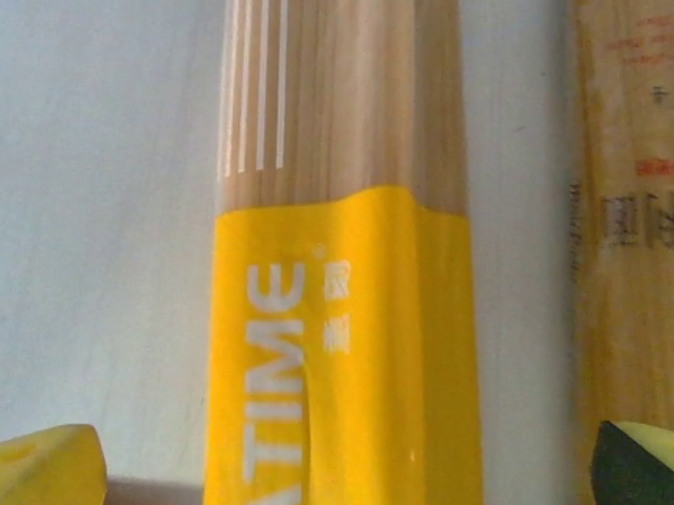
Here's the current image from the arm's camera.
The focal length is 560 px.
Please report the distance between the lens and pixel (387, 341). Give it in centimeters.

13.5

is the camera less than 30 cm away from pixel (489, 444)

yes

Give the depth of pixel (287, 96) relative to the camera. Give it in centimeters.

15.6

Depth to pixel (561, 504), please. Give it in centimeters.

15.4

